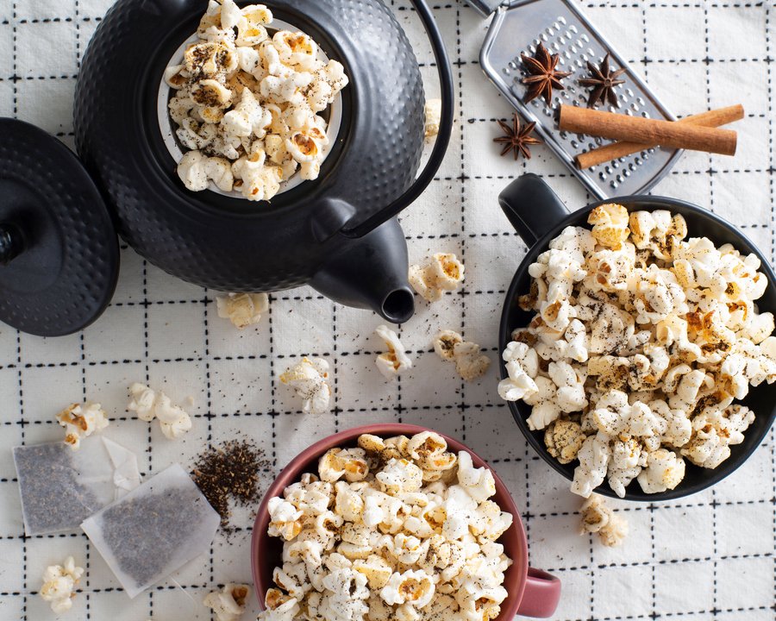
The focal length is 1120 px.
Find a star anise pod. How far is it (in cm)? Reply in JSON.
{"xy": [542, 74], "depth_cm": 52.2}
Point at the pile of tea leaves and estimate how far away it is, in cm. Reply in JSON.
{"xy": [230, 476], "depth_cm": 52.4}
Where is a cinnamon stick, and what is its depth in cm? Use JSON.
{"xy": [647, 131], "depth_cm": 52.0}
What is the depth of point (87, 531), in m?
0.522
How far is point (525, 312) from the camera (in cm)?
49.4
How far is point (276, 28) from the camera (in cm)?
42.2
